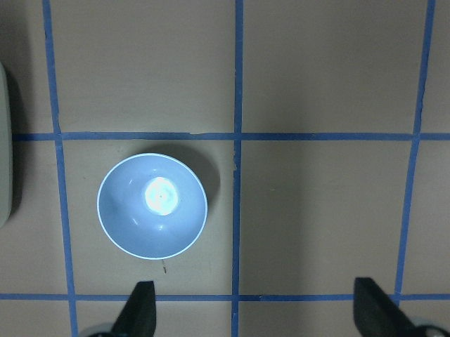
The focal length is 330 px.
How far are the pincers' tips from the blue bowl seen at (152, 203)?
Roughly 12.4 inches.
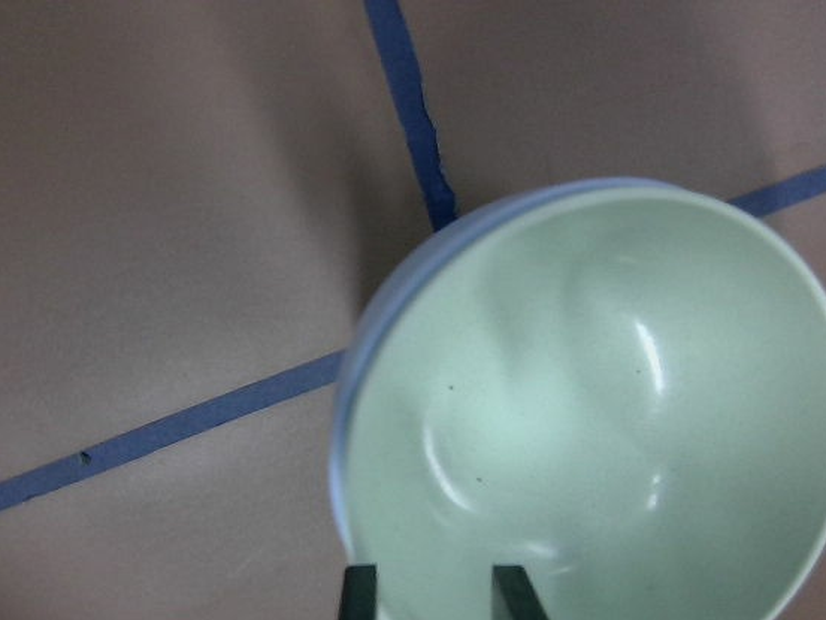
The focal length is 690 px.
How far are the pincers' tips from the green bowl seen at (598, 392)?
Roughly 4.0 inches.
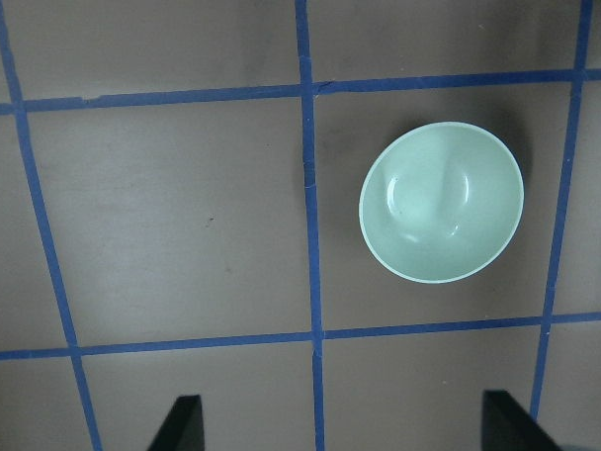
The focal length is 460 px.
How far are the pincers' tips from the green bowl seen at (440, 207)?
Roughly 11.7 inches.
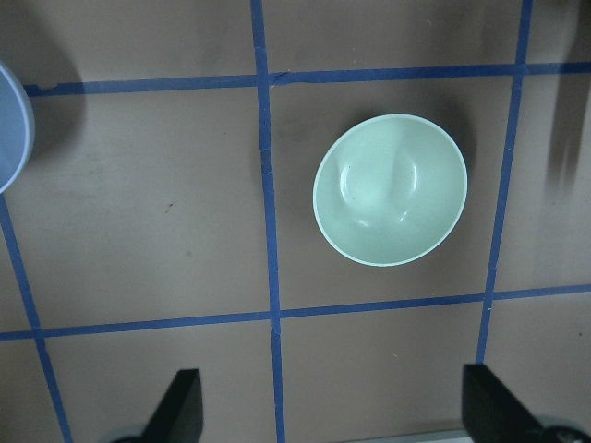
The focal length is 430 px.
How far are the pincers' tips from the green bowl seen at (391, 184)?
Roughly 11.1 inches.
